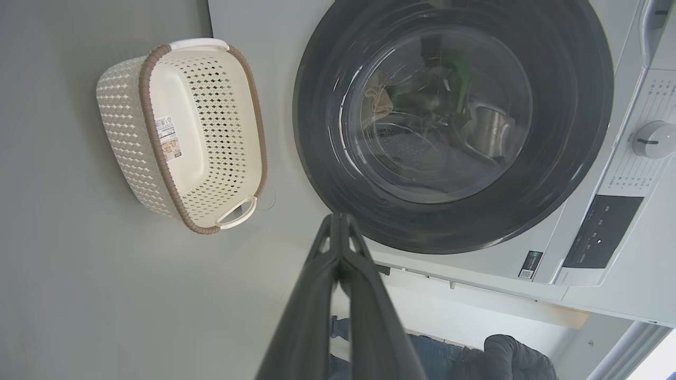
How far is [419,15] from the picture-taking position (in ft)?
1.27

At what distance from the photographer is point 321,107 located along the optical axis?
477 millimetres

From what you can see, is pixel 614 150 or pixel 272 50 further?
pixel 272 50

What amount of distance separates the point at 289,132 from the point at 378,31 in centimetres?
24.7

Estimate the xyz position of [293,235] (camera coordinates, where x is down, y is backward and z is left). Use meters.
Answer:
(0.121, -0.615, 0.106)

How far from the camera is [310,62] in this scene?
42.7cm

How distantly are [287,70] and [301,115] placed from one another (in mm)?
92

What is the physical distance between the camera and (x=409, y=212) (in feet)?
1.66

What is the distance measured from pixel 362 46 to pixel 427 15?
108 millimetres

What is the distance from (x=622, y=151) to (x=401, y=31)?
36.2cm

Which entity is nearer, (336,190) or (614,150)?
(614,150)

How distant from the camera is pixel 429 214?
0.50 m

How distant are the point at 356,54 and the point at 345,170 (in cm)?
21.3

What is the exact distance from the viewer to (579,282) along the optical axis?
17.57 inches

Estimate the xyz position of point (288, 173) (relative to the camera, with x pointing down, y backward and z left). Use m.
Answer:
(-0.024, -0.557, 0.106)

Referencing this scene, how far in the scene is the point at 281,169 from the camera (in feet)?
1.82

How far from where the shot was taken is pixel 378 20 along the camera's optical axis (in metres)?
0.40

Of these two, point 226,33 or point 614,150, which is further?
point 226,33

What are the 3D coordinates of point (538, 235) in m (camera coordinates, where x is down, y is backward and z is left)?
(0.083, -0.417, -0.332)

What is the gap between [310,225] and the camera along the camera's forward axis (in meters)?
0.59

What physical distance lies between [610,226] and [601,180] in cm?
9.5
